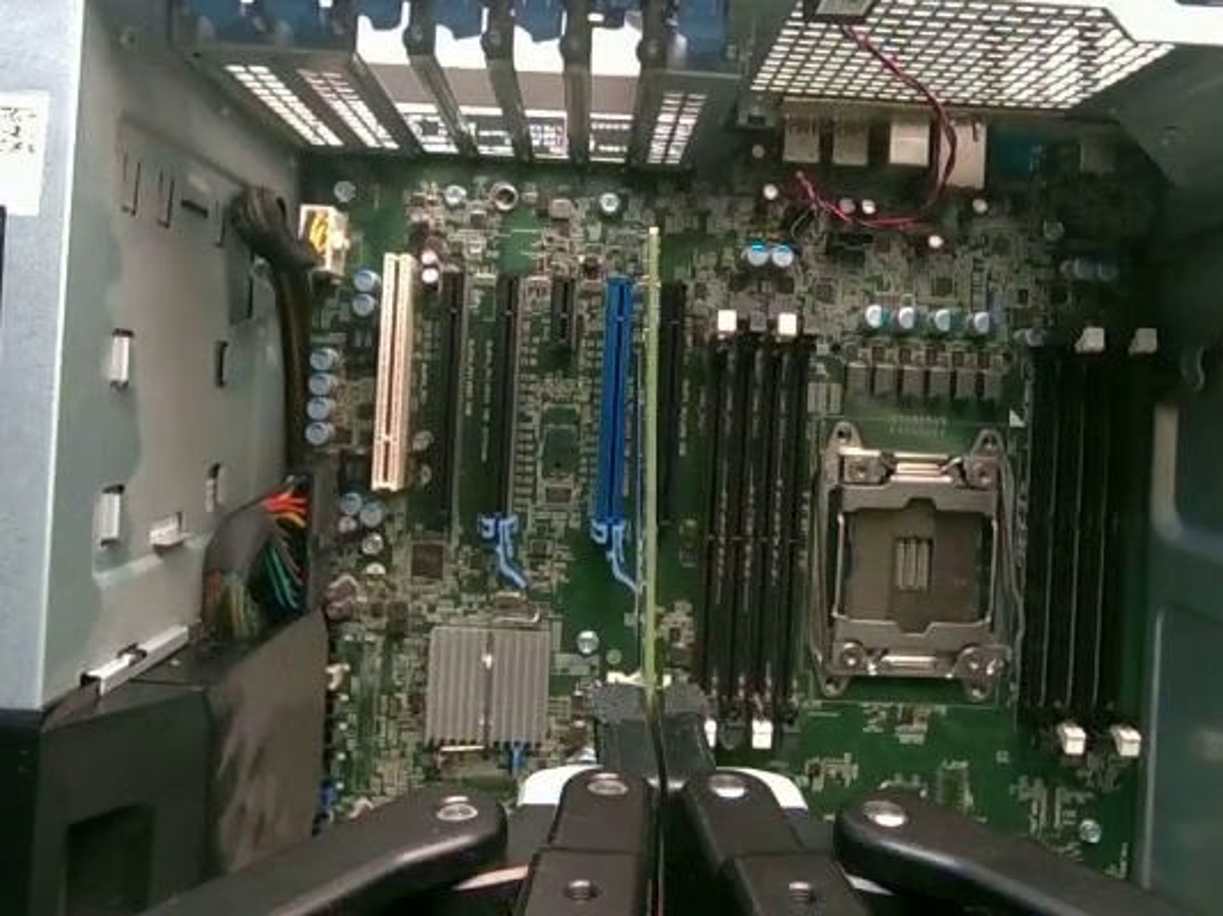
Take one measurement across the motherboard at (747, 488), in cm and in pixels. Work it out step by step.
Real span ≈ 30.3 cm
Edges: (341, 475), (1139, 502)
Span in the image = √((1139 - 341)² + (502 - 475)²) = 798 px
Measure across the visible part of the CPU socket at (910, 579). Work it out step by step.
Real span ≈ 8.3 cm
Edges: (906, 675), (916, 455)
Span in the image = √((916 - 906)² + (675 - 455)²) = 220 px
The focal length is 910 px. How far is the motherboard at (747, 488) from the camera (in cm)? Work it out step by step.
Depth = focal length × real span / span in the image = 910 × 30.3 / 798 = 34.6 cm
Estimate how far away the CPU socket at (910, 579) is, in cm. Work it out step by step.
Depth = focal length × real span / span in the image = 910 × 8.3 / 220 = 34.3 cm
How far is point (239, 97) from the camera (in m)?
0.272
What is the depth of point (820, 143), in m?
0.336
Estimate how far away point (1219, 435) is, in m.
0.313
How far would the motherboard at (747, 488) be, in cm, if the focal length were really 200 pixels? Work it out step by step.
Depth = focal length × real span / span in the image = 200 × 30.3 / 798 = 7.6 cm
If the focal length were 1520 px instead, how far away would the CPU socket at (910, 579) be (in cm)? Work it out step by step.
Depth = focal length × real span / span in the image = 1520 × 8.3 / 220 = 57.3 cm
